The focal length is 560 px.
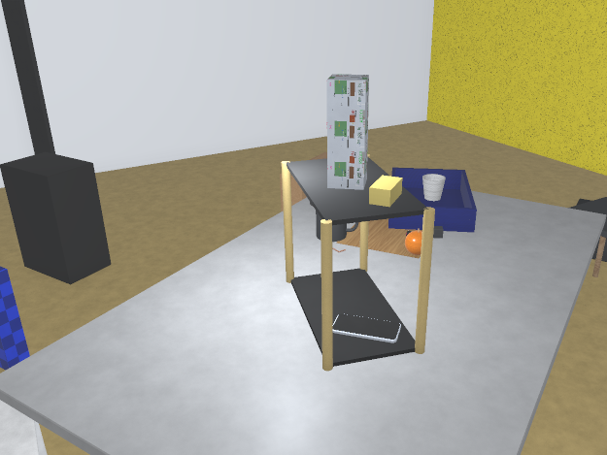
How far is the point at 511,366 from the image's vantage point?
1112mm

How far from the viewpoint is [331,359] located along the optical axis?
3.642ft

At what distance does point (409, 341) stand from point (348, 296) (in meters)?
0.220

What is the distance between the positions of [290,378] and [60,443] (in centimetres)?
134.9

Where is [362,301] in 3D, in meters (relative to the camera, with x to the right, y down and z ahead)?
(0.141, 0.175, 1.333)

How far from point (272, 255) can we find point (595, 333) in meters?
1.770

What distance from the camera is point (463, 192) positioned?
190.5 cm

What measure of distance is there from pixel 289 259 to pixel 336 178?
0.345 meters

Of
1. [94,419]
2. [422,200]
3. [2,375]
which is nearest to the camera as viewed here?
[94,419]

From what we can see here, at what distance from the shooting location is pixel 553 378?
2268mm

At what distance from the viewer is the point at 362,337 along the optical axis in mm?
1196

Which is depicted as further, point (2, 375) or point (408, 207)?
point (2, 375)

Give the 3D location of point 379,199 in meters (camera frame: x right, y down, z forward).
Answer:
(0.143, -0.053, 1.054)

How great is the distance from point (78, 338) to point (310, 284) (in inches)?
21.35

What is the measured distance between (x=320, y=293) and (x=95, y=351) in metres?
0.516

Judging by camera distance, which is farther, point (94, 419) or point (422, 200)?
point (422, 200)

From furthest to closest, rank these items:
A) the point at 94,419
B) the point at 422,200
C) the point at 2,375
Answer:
the point at 422,200, the point at 2,375, the point at 94,419

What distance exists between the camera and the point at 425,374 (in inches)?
43.16

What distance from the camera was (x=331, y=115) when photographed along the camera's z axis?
1086mm

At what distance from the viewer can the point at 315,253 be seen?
1.588 meters

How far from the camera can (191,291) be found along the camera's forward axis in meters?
1.415

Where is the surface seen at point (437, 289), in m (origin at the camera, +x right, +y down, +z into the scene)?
(0.334, 0.155, 1.390)
